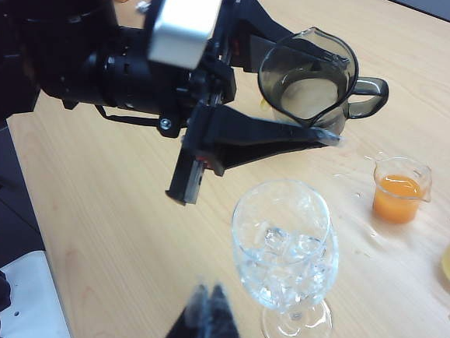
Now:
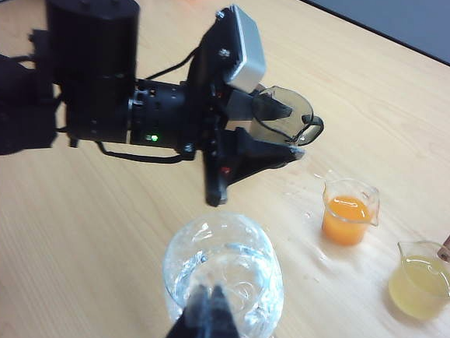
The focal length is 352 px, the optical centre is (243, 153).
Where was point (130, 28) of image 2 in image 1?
moved
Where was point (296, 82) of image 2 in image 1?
hidden
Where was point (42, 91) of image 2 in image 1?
moved
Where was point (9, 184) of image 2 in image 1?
[83, 169]
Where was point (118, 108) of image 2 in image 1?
moved
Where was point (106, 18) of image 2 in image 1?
moved
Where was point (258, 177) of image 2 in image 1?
[308, 160]
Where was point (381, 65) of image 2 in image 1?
[433, 45]
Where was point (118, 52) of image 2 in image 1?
moved
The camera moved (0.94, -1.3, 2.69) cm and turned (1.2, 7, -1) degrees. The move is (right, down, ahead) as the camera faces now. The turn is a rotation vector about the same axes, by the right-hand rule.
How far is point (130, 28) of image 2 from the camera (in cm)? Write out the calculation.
In image 1: it moved, so can't triangulate
Depth ≈ 23.8 cm
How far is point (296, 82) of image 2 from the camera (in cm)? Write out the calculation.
In image 1: hidden, so can't triangulate
Depth ≈ 63.8 cm
